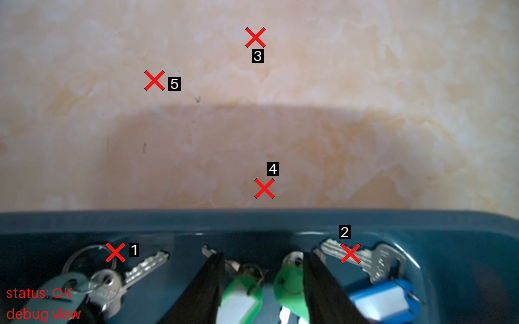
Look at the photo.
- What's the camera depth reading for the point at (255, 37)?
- 13.9 cm.
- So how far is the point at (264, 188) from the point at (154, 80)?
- 10.8 cm.
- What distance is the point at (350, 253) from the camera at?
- 11.5 cm.
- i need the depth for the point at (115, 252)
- 11.0 cm.
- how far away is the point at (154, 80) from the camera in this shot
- 13.2 cm.
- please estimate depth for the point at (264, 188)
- 12.3 cm.
